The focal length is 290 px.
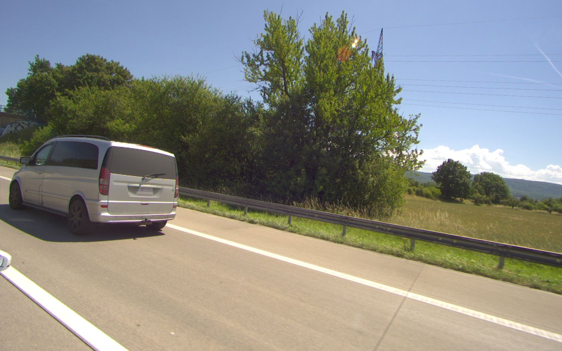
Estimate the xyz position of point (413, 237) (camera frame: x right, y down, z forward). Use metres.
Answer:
(3.62, 1.44, 7.98)

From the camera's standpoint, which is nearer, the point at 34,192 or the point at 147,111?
the point at 34,192

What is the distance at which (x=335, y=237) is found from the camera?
8.88m

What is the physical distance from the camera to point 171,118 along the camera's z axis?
2308 cm

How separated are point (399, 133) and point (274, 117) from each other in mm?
7657

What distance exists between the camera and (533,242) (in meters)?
15.8

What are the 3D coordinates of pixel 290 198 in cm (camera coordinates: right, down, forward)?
(42, 75, 1522)

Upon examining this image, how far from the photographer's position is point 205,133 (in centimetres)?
2045

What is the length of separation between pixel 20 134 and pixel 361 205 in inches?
2131

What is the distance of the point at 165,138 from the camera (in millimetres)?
20468

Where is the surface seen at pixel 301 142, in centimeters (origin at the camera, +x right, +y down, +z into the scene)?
(110, -223, 1644)

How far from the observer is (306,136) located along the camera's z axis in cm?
1567

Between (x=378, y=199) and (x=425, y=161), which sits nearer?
(x=378, y=199)

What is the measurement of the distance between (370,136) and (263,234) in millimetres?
11956

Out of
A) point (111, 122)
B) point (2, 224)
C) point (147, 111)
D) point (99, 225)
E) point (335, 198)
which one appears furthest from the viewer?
point (111, 122)

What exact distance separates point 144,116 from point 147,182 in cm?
2030

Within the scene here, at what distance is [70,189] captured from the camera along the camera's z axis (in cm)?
576

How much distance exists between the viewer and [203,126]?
18379mm

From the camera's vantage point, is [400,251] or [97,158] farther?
[400,251]

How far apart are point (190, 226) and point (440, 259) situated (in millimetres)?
6140

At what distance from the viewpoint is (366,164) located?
14.8 meters

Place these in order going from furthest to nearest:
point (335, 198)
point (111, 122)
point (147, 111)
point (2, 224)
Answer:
point (111, 122), point (147, 111), point (335, 198), point (2, 224)

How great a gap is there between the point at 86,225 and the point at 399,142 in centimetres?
1716
